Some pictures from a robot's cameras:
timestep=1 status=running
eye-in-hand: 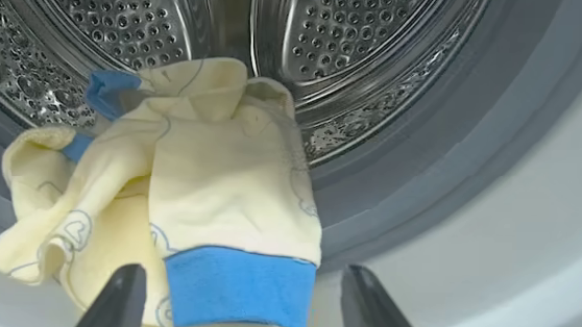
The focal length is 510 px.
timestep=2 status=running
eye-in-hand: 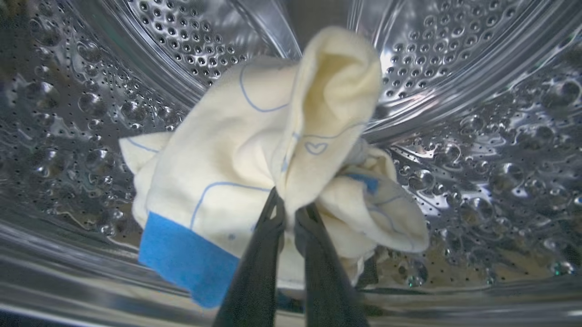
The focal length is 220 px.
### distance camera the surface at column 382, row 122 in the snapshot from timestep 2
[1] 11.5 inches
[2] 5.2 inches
[1]

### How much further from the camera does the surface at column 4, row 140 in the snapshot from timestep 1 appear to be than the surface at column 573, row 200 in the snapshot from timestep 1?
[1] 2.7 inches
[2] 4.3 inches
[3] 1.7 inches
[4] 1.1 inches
[3]

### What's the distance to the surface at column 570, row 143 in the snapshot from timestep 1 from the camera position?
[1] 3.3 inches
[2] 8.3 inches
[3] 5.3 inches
[2]

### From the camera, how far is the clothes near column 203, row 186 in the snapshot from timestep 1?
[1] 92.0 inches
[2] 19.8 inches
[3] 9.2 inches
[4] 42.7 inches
[3]

